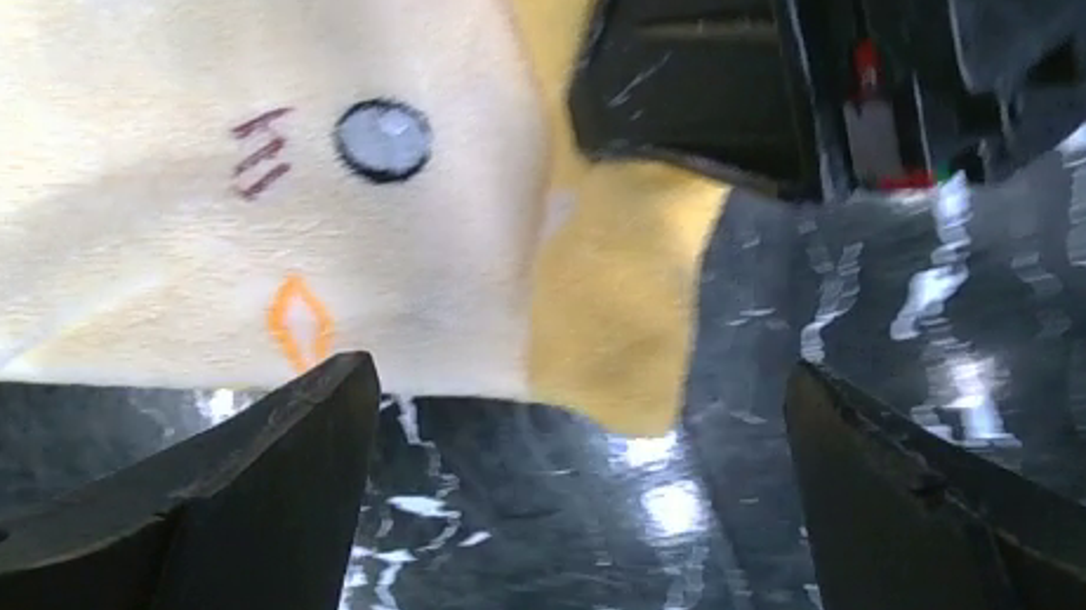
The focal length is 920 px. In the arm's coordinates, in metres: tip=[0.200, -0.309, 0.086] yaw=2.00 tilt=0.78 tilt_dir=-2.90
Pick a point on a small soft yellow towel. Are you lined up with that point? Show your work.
Small soft yellow towel: pixel (121, 100)
Going straight down, the gripper lands at: (532, 326)
Gap right in the picture ≈ -0.088 m
Gap up in the picture ≈ 0.049 m
Picture right, in the arm's axes = (cos(yaw), sin(yaw)) = (cos(2.00), sin(2.00)) = (-0.416, 0.909)
Picture up, in the arm's axes = (-sin(yaw), cos(yaw)) = (-0.909, -0.416)
Move = gap right × picture right + gap up × picture up = -0.088 × (-0.416, 0.909) + 0.049 × (-0.909, -0.416) = (-0.008, -0.100) m
New position = tip + move = (0.200, -0.309) + (-0.008, -0.100) = (0.192, -0.409) m
Length of the move = √((-0.008)² + (-0.100)²) = 0.100 m
Lined up (within 0.02 m)? 0.100 ≥ 0.02, so no
